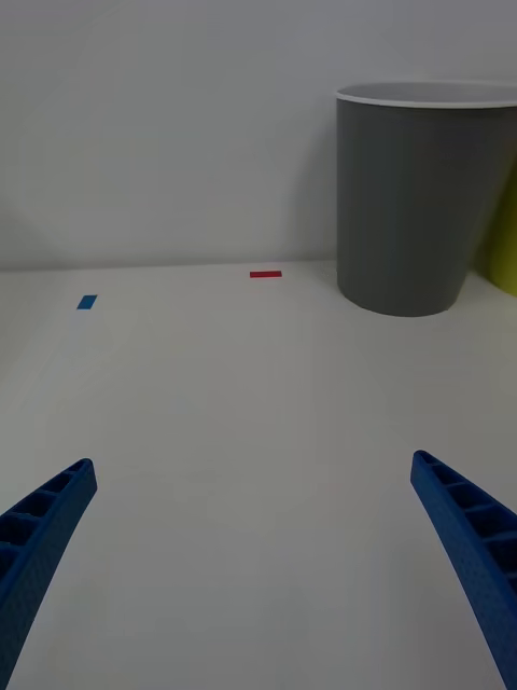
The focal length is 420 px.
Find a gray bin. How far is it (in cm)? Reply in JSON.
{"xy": [420, 205], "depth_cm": 42.0}
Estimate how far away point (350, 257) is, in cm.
51.5
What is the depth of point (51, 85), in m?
0.50
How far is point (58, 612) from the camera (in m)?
0.25
